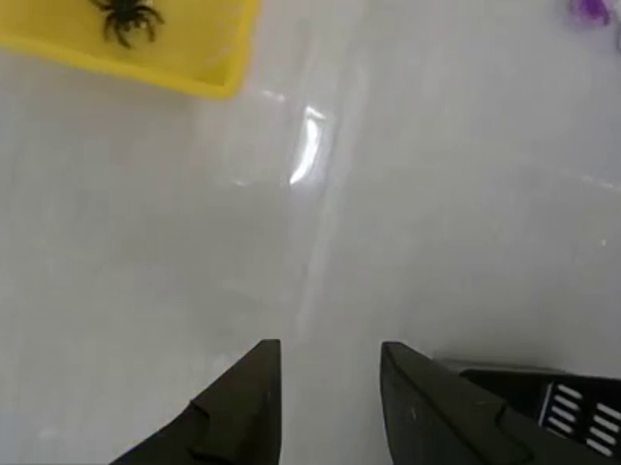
Seen from the wrist camera, the yellow basket at (42, 22) sits off the gripper axis vertically, at 82mm up.
The off-center distance of the black spider at (136, 19) from the gripper centerline is 73mm left.
Looking through the wrist camera, the vertical separation between the gripper's forward line and the black spider at (136, 19) is 84mm up.
The axial distance from the jaws to the black spider at (136, 19) is 132mm.
